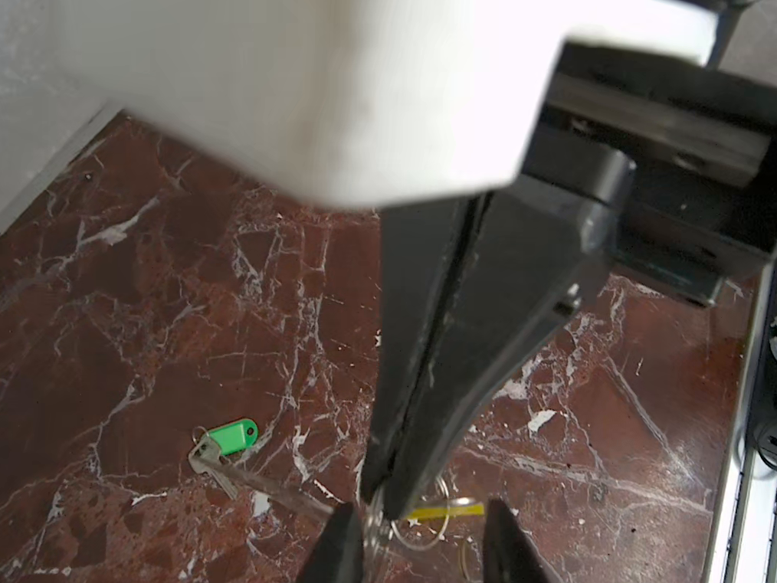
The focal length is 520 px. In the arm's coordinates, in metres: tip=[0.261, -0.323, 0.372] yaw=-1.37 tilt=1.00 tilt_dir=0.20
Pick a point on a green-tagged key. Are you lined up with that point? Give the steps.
Green-tagged key: at (234, 437)
Spot straight below the gripper: (417, 559)
Gap right in the image: about -0.156 m
Gap up in the image: about 0.085 m
Image right, in the arm's axes = (cos(yaw), sin(yaw)) = (cos(-1.37), sin(-1.37)) = (0.199, -0.980)
Image up, in the arm's axes = (-sin(yaw), cos(yaw)) = (0.980, 0.199)
Move = gap right * image right + gap up * image up = -0.156 * (0.199, -0.980) + 0.085 * (0.980, 0.199) = (0.052, 0.170) m
Goal = tip + move = (0.261, -0.323) + (0.052, 0.170) = (0.313, -0.153) m
Length of the move = sqrt(0.052^2 + 0.170^2) = 0.178 m
Lined up (within 0.02 m)? 0.178 >= 0.02, so no
